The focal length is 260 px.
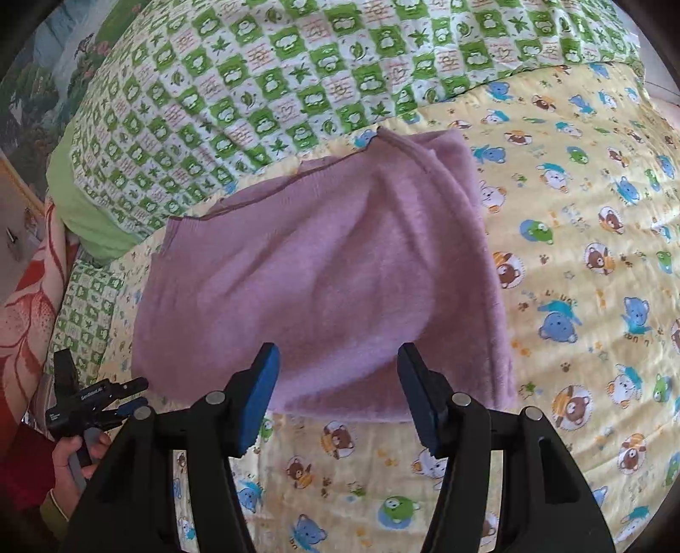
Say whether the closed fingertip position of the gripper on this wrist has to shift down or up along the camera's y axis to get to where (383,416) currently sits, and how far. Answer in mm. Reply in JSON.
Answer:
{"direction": "down", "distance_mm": 57}

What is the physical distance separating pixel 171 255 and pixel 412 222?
37.5cm

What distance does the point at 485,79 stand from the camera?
22.3cm

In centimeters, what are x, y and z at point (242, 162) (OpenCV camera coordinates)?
(-15.6, -19.3, 37.9)

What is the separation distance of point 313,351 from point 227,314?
0.110 meters

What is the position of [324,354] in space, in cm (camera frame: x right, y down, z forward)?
(-1.0, 5.8, 19.5)

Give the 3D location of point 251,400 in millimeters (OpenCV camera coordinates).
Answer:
(-29, 41, 80)

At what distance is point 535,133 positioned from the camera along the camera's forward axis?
19.0cm

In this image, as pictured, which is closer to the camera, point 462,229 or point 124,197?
point 462,229

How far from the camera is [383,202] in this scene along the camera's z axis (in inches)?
8.26

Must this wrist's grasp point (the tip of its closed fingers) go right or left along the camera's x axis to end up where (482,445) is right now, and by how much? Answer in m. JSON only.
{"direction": "right", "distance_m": 0.038}

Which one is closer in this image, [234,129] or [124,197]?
[234,129]

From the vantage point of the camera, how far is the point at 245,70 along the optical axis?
0.250 m

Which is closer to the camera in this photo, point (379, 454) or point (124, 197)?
point (379, 454)

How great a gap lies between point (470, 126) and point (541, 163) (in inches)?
4.09

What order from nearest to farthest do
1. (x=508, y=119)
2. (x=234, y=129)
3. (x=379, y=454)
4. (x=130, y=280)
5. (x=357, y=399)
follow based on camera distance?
(x=379, y=454) → (x=357, y=399) → (x=508, y=119) → (x=234, y=129) → (x=130, y=280)

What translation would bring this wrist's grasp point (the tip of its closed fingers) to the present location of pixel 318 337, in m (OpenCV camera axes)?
(-0.015, 0.008, 0.071)

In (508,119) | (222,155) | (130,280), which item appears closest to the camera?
(508,119)

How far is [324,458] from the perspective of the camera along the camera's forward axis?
16.9 cm

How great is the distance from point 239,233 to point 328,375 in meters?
0.207

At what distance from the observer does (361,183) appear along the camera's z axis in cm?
24.2

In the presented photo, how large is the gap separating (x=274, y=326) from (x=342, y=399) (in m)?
0.088

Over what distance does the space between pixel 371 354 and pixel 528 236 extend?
0.157 meters

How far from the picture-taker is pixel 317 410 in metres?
0.188

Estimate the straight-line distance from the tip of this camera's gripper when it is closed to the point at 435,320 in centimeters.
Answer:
7.2

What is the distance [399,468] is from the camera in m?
0.138

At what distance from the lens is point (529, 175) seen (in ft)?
0.581
